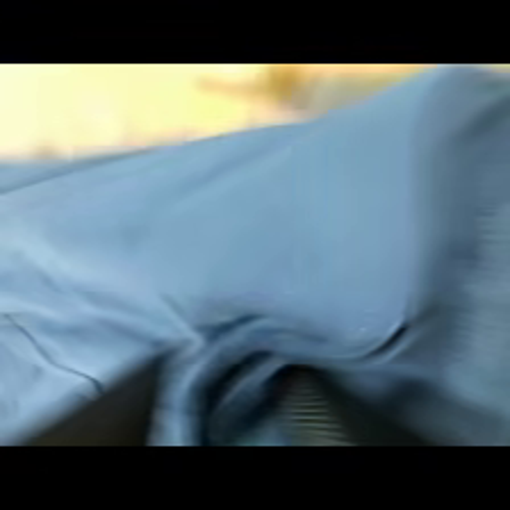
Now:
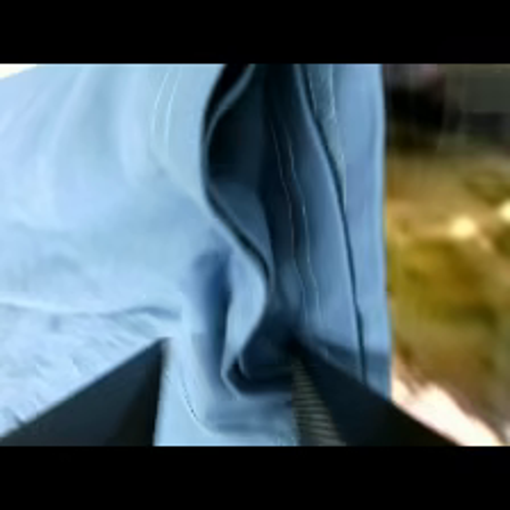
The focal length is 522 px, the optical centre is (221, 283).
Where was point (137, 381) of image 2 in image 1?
on the gripper
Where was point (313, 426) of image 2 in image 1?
on the gripper
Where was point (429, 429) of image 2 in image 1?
on the gripper
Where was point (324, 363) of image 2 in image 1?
on the gripper
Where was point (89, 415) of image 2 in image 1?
on the gripper
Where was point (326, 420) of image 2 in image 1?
on the gripper
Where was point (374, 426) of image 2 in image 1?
on the gripper
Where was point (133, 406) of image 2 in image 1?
on the gripper
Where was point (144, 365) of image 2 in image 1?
on the gripper
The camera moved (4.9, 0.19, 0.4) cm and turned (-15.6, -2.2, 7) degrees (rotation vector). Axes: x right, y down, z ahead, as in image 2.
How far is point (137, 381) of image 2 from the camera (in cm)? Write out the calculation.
Match in image 1: it moves with the camera, so can't triangulate
Estimated depth ≈ 15.4 cm
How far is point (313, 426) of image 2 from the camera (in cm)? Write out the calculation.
Match in image 1: it moves with the camera, so can't triangulate
Estimated depth ≈ 16.0 cm
